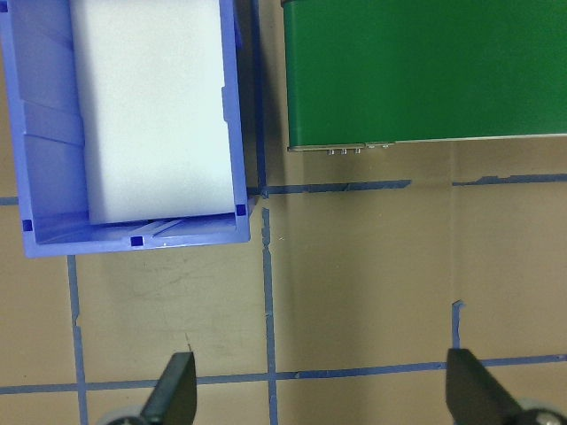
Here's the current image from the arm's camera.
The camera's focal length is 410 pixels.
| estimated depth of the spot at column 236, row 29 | 0.436 meters |
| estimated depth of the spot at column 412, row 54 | 0.424 meters |
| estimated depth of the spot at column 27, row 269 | 0.509 meters |
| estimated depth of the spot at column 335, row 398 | 0.535 meters |
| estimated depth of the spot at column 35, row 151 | 0.378 meters |
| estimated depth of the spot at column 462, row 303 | 0.528 meters |
